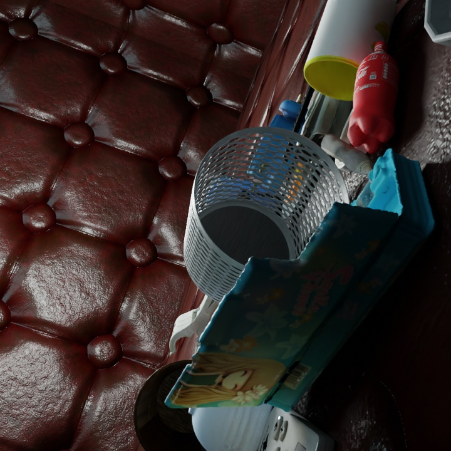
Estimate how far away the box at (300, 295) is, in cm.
43.7
